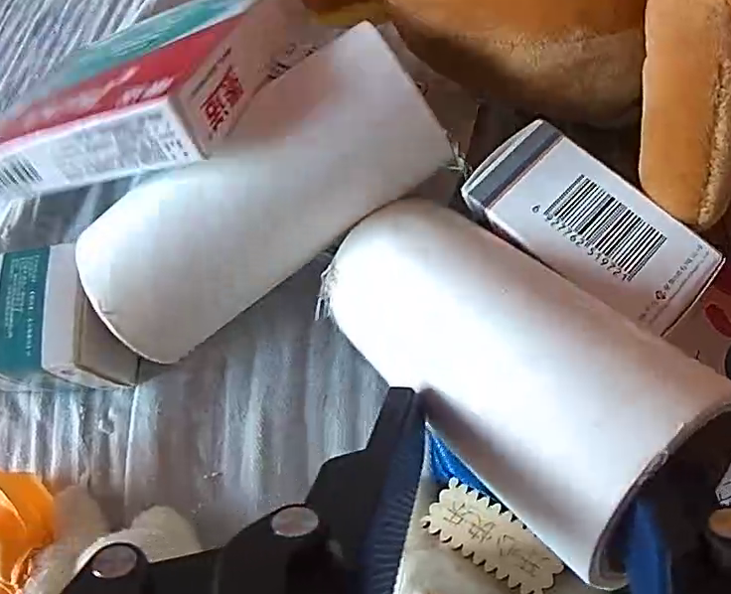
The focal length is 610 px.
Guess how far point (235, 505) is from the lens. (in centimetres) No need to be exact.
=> 17 centimetres.
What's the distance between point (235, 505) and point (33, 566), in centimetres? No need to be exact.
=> They're about 6 centimetres apart.
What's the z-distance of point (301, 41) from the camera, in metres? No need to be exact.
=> 0.16 metres or so.
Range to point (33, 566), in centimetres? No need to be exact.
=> Point (33, 566) sits about 14 centimetres away.
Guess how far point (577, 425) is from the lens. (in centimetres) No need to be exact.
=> It's roughly 9 centimetres from the lens.
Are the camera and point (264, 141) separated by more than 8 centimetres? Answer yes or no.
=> Yes.
